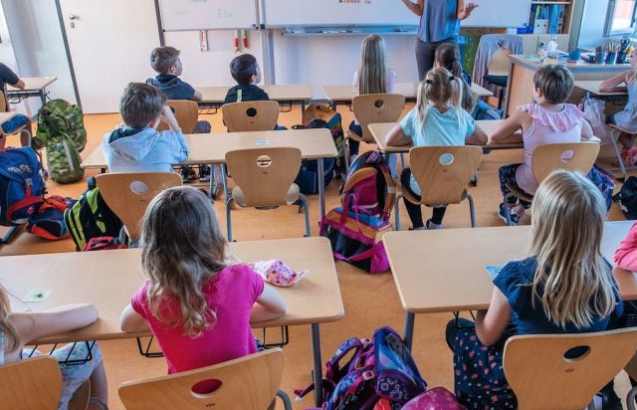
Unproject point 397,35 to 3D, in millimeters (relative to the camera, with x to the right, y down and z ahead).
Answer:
(979, -2053, 6642)

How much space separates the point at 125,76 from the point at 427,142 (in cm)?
466

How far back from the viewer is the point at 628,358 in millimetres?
1385

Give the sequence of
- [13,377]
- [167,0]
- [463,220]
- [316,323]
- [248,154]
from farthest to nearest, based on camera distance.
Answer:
[167,0] > [463,220] > [248,154] > [316,323] > [13,377]

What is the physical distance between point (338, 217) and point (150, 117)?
1.11m

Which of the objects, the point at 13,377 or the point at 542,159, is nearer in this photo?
the point at 13,377

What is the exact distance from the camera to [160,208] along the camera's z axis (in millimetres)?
1441

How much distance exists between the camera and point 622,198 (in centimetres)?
363

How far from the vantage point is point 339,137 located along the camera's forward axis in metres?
4.12

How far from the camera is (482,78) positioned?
6.35 m

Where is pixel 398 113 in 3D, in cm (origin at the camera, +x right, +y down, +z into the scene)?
(59, -66, 396)

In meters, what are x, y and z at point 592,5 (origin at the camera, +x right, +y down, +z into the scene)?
(3.31, -2.40, 6.35)

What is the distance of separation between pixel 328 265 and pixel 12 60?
583cm

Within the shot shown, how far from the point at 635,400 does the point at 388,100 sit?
2.65 meters

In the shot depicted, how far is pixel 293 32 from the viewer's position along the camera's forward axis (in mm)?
6295

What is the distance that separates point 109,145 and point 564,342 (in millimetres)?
2325

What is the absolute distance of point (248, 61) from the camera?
158 inches

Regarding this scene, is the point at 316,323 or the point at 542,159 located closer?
the point at 316,323

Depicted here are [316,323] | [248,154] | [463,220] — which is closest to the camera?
[316,323]

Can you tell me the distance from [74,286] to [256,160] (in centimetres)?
122

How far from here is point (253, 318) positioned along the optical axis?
5.24 ft

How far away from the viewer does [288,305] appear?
1638 mm

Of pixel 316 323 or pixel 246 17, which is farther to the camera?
pixel 246 17
